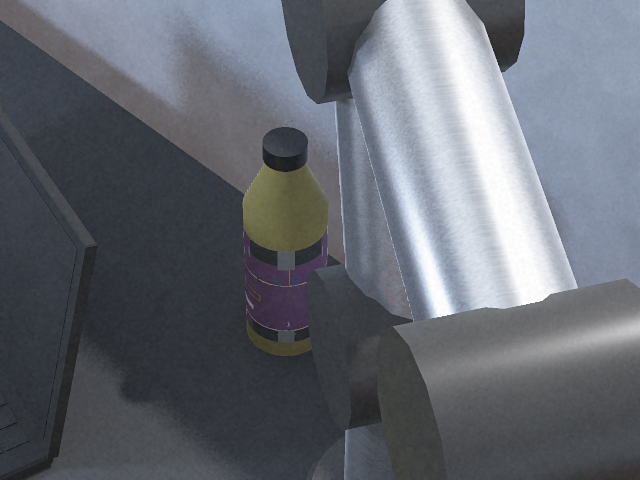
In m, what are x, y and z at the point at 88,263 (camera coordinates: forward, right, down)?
(0.916, -0.141, 0.014)

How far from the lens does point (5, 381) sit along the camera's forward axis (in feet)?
3.462

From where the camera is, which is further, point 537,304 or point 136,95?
point 136,95

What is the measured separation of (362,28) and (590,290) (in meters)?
0.183

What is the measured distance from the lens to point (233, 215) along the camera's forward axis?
3.931 feet

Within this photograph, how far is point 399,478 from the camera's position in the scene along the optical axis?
0.634 metres

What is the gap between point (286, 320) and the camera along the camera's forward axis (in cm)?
106.7

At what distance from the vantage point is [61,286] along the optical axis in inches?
37.19

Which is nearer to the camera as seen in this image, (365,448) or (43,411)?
(365,448)

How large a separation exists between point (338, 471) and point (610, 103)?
296 mm

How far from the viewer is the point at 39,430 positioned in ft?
3.331

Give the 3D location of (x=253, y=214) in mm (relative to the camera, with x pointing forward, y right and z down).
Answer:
(1011, -45, -17)

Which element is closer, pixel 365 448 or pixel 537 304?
pixel 537 304

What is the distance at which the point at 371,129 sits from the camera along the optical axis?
693mm

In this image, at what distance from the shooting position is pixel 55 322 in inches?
37.87

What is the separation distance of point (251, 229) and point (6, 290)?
172mm

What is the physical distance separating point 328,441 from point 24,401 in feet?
0.689
